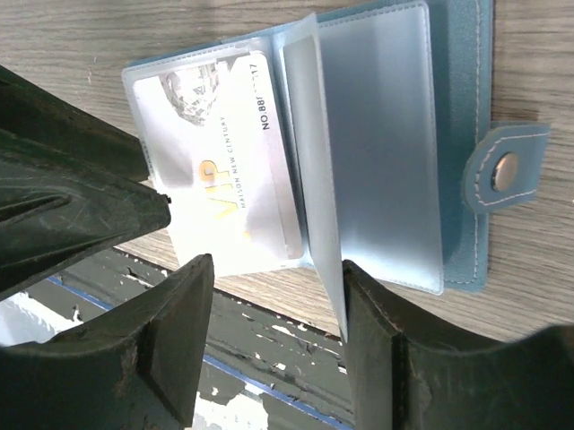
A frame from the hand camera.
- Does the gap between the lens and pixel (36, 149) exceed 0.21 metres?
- Nope
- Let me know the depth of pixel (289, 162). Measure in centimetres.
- Pixel (289, 162) sits about 15.8 centimetres away.
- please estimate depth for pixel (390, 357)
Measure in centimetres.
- I'd estimate 7.9 centimetres.
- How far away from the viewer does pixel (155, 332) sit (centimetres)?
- Maybe 8.3 centimetres.
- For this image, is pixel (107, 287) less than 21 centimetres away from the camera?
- Nope
